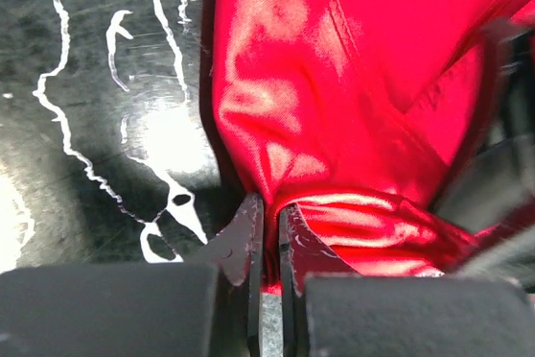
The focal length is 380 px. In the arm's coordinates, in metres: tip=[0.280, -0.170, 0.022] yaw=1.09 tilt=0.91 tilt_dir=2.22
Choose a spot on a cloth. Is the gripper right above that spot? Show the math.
Cloth: pixel (348, 82)
Spot straight below the gripper: (275, 205)
Gap right in the picture: about 0.041 m
Gap up in the picture: about 0.052 m
Picture right, in the arm's axes = (cos(yaw), sin(yaw)) = (cos(1.09), sin(1.09)) = (0.462, 0.887)
Picture up, in the arm's axes = (-sin(yaw), cos(yaw)) = (-0.887, 0.462)
Move = gap right * picture right + gap up * picture up = 0.041 * (0.462, 0.887) + 0.052 * (-0.887, 0.462) = (-0.027, 0.060) m
Goal = tip + move = (0.280, -0.170) + (-0.027, 0.060) = (0.253, -0.110) m
Distance to move = sqrt((-0.027)^2 + 0.060^2) = 0.066 m
Lined up (within 0.02 m)? 0.066 >= 0.02, so no
